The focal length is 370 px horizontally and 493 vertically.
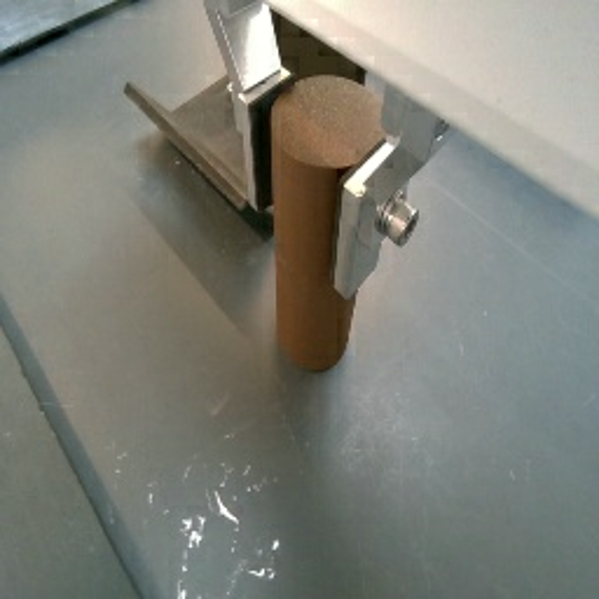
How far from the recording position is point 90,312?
20.8cm

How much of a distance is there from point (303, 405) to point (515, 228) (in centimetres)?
17.1

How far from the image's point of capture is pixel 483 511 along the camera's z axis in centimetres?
16.5

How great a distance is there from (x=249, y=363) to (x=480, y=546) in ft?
0.410

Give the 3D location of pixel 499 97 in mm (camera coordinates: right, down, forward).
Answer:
(37, -27, 65)

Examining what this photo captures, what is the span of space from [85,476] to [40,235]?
12.9 centimetres

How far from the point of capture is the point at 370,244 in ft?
0.404

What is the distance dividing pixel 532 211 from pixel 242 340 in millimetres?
207

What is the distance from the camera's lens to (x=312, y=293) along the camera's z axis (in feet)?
0.507

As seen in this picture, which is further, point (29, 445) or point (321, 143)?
point (29, 445)

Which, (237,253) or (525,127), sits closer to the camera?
(525,127)

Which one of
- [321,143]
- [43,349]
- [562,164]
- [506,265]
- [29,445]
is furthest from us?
[506,265]

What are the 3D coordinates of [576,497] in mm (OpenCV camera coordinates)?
(132, 69, 168)

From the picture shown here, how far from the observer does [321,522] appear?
0.162 m

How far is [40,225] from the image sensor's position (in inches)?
9.25

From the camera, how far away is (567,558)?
0.517 feet

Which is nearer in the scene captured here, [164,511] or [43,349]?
[164,511]

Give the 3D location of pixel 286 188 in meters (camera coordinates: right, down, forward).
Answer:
(-0.002, -0.029, 0.127)

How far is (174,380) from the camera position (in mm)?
190

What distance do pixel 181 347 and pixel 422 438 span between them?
0.130 meters

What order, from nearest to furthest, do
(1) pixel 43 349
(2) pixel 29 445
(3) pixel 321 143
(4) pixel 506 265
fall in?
(3) pixel 321 143 → (2) pixel 29 445 → (1) pixel 43 349 → (4) pixel 506 265

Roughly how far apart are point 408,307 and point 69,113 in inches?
11.00

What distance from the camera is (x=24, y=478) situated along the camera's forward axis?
0.145 m
